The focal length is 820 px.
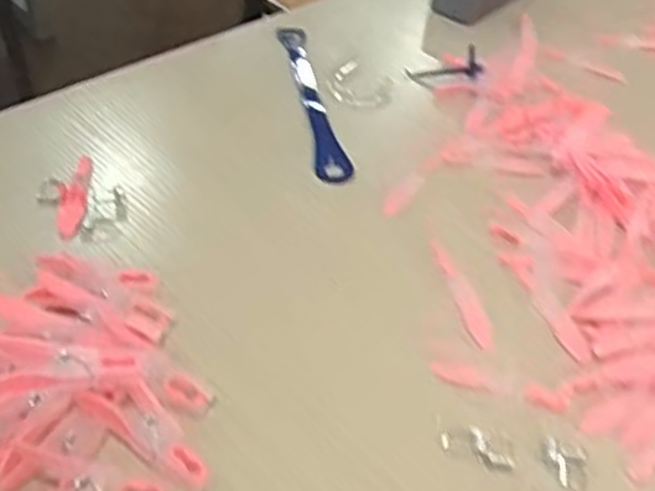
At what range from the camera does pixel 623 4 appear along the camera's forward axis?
83.0 cm

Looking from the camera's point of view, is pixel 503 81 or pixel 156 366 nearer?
pixel 156 366

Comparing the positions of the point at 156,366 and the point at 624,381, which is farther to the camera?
the point at 624,381

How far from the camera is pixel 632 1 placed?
0.834m

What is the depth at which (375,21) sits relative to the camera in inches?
29.88

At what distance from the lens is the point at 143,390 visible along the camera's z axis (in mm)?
423

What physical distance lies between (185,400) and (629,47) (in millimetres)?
557

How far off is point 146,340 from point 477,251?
0.223 meters

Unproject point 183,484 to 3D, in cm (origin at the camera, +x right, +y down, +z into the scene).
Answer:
(-7.1, 11.6, 40.9)

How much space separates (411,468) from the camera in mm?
437

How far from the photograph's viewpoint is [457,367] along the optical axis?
1.568 feet

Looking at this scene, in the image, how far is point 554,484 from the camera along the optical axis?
434 millimetres

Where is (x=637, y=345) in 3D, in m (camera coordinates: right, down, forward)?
(0.180, 0.058, 0.498)

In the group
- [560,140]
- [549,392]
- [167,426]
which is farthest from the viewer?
[560,140]

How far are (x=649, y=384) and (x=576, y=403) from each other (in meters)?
0.045

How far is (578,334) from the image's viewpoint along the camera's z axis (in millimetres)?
506

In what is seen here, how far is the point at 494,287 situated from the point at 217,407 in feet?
0.632

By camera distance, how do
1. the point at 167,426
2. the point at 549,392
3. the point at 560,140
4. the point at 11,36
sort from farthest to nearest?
1. the point at 11,36
2. the point at 560,140
3. the point at 549,392
4. the point at 167,426

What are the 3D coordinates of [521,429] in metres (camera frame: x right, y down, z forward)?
(0.103, 0.098, 0.455)

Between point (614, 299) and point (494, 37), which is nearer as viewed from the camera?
point (614, 299)

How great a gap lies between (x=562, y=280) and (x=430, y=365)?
0.388 ft

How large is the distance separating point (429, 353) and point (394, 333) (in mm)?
23

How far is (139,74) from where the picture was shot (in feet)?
2.192
